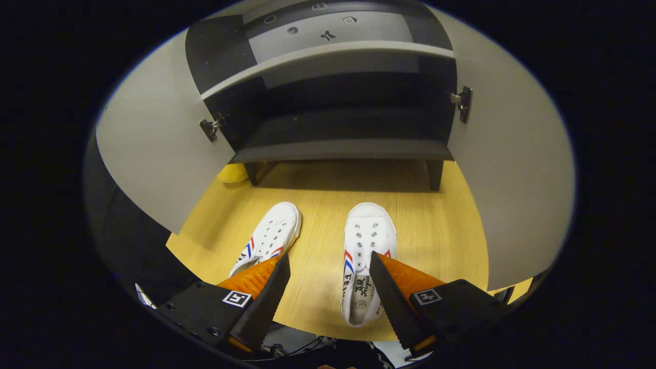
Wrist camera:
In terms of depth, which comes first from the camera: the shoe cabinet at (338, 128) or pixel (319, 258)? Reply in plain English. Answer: The nearer one is pixel (319, 258).
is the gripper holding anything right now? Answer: no, it's not holding anything
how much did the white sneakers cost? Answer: can't tell from the photo
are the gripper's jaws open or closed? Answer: open
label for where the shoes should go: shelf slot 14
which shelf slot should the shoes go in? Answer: slot 14
